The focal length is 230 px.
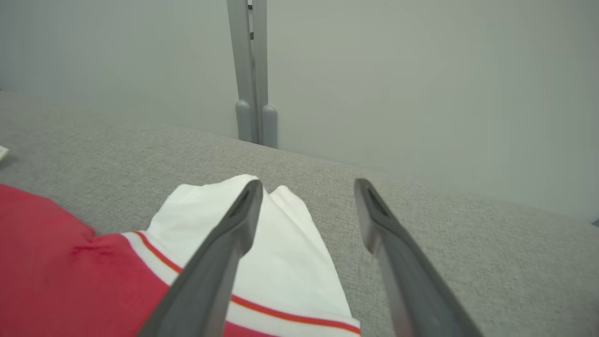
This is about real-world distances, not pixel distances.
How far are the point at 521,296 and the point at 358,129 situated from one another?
17.06 inches

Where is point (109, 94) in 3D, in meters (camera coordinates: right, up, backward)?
(-0.537, 0.212, -0.641)

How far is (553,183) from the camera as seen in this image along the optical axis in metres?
0.547

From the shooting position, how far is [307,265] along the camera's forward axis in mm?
169

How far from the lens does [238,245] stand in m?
0.081

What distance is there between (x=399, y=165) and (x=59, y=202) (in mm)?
629

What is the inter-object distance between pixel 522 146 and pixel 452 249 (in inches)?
19.47

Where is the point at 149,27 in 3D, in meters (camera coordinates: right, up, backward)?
(-0.328, 0.312, -0.497)

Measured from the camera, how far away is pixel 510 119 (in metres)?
0.471

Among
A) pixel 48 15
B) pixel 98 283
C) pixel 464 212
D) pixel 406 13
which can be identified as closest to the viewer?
pixel 98 283

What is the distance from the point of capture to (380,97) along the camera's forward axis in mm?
498

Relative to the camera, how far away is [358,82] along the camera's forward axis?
1.598 ft

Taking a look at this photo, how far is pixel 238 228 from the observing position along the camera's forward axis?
0.082 metres

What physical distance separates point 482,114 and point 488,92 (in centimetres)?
5.0

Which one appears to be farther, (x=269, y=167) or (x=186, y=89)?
(x=186, y=89)

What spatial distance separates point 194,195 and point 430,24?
466 millimetres

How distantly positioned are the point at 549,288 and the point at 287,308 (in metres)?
0.223

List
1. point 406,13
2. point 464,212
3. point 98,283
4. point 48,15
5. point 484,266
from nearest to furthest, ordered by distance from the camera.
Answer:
1. point 98,283
2. point 484,266
3. point 464,212
4. point 406,13
5. point 48,15

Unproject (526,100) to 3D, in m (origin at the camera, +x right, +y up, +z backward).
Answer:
(0.456, 0.135, -0.441)

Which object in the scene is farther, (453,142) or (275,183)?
(453,142)

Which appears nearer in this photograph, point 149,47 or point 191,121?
point 149,47

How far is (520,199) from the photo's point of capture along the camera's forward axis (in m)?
0.588

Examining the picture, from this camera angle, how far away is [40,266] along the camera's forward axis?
0.136 metres
